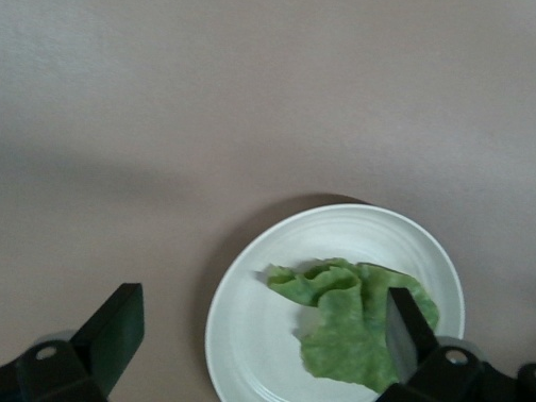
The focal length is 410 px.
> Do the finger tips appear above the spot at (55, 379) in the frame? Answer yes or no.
yes
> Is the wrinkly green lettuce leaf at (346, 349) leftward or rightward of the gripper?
right
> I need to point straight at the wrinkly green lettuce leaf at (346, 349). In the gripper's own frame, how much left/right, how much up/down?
52 mm right / 103 mm down
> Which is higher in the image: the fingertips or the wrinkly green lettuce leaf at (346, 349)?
the fingertips
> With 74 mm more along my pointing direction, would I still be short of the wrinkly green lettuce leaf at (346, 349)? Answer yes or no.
yes
